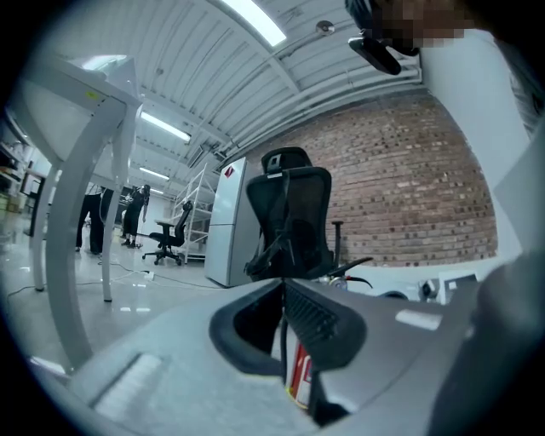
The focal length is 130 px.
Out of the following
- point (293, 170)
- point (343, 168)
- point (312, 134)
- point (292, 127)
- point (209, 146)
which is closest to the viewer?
point (293, 170)

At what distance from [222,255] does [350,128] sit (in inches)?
84.82

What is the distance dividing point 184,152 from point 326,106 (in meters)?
4.174

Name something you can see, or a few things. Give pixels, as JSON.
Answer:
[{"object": "wall", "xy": [409, 187]}]

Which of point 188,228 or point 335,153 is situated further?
point 188,228

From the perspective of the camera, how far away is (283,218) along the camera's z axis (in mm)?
553

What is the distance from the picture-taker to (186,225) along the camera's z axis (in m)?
2.019

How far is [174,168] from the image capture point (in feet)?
12.592

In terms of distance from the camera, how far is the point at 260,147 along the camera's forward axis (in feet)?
8.218

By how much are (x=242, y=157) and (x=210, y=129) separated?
104.0cm

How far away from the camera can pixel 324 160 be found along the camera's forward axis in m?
1.475

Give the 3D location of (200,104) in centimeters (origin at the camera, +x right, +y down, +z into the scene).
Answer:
(-162.1, -228.7, 192.9)

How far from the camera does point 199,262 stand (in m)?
2.237

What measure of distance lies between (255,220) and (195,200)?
4.967 ft

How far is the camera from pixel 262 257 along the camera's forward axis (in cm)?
55.5

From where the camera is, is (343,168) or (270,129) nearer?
(343,168)

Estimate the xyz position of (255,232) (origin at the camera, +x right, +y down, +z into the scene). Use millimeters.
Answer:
(-272, 212, 1467)

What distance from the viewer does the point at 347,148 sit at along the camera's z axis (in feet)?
4.300
